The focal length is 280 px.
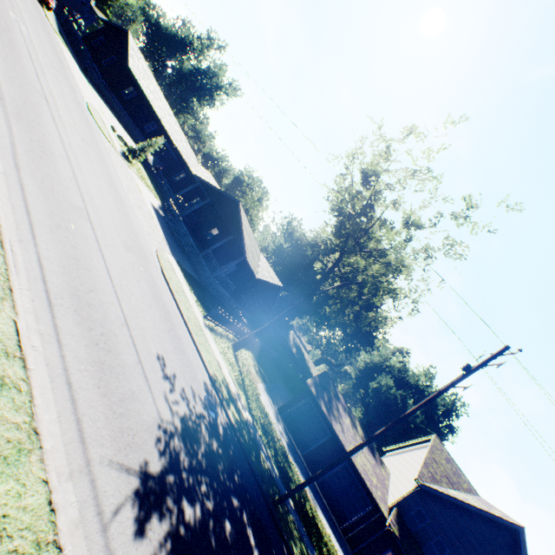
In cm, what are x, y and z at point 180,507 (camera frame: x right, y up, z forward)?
(-218, -520, 626)

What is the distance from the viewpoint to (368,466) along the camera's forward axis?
23.0 m

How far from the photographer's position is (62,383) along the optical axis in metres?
5.20

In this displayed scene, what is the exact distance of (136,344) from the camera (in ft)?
27.6

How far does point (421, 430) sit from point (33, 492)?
2448 inches

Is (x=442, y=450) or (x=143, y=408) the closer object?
(x=143, y=408)

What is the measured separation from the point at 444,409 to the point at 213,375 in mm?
62033

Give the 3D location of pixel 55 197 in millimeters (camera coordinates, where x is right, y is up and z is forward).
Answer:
(-7083, 2554, 8836)

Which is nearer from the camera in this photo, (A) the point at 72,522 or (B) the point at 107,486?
(A) the point at 72,522

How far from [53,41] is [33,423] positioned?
3257cm

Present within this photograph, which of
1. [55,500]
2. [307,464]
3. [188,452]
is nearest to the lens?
[55,500]

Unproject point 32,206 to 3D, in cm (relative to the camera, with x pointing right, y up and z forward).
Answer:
(-656, 189, 743)

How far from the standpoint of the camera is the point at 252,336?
21.5 m

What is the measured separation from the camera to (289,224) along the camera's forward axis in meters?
48.9

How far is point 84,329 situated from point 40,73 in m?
16.6

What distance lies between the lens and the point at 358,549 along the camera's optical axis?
1952cm

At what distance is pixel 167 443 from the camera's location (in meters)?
7.13

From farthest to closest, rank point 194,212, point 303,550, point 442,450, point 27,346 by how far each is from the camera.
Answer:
point 194,212, point 442,450, point 303,550, point 27,346

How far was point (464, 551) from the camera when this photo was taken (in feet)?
64.3

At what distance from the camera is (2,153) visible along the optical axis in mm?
7520

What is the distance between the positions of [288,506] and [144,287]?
38.7ft

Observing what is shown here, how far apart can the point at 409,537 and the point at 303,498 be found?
422 inches

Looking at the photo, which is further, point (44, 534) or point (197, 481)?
point (197, 481)
